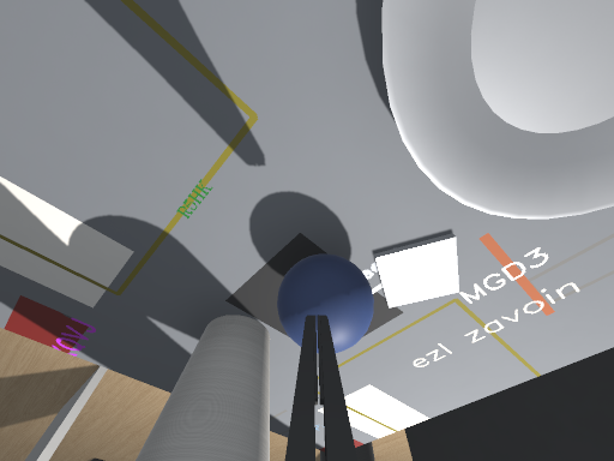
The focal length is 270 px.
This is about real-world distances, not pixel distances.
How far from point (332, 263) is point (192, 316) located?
145mm

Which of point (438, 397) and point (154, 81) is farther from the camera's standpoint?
point (438, 397)

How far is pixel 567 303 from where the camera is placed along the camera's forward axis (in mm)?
221

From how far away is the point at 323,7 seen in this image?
0.119 m

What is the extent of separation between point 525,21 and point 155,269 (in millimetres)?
258

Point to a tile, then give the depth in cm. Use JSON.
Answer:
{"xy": [419, 270], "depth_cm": 19.6}

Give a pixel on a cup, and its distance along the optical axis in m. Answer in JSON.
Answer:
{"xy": [218, 399], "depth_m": 0.166}

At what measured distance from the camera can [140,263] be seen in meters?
0.199

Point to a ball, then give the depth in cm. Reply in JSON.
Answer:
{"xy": [329, 297], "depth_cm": 14.6}

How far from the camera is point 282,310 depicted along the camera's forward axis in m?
0.159

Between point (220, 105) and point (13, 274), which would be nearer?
point (220, 105)

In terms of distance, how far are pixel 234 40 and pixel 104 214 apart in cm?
13.6

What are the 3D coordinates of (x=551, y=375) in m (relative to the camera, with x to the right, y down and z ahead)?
(0.414, 0.245, 0.454)

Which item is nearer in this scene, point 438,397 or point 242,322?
point 242,322

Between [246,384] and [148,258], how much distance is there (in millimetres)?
114

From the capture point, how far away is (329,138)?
0.150 m

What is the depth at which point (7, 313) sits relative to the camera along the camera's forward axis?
23.0 cm

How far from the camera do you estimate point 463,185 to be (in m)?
0.145

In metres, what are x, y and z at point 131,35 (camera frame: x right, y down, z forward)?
(-0.082, -0.091, 0.125)

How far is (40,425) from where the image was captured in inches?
68.67
